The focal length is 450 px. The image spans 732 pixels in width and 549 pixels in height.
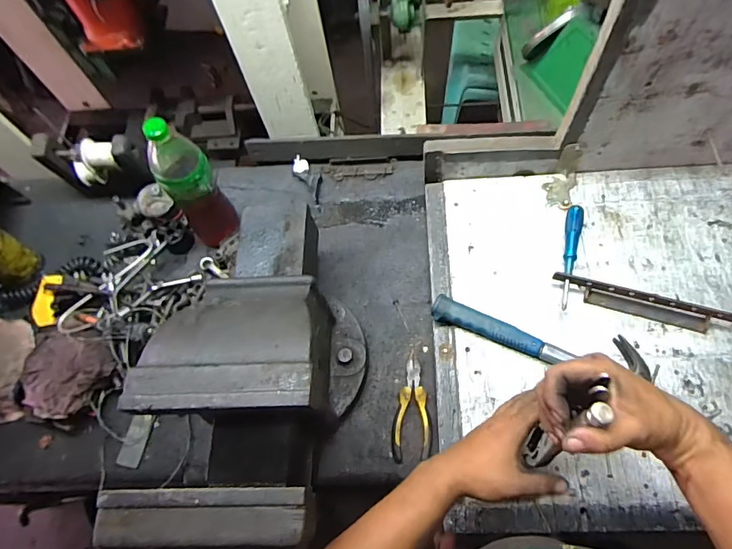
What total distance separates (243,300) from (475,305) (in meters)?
0.362

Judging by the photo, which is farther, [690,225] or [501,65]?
[501,65]

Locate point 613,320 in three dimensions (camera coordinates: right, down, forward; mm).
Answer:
(394, 74, 691)

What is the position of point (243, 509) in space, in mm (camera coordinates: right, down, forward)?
(-110, 214, 406)

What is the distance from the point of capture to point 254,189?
3.033 feet

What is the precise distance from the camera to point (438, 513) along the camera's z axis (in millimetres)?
469

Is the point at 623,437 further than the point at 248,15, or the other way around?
the point at 248,15

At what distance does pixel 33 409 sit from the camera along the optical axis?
709mm

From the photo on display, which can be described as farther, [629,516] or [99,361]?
[99,361]

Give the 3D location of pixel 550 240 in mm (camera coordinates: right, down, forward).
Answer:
(316, -56, 757)

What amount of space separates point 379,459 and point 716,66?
2.351 feet

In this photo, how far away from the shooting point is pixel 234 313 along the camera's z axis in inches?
21.32

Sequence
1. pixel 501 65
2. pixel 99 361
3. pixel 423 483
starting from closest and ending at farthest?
pixel 423 483, pixel 99 361, pixel 501 65

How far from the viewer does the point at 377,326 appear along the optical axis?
0.763 meters

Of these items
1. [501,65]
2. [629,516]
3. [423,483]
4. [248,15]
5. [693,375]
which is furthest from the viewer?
[501,65]

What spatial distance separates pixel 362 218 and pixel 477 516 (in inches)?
21.28

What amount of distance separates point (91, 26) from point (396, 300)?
2.601 ft

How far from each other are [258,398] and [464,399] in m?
0.339

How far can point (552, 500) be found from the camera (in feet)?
1.936

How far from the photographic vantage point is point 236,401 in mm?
457

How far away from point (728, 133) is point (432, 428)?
2.209 feet

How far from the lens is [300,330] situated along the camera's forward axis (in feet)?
1.654

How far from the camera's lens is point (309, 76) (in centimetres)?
124.5
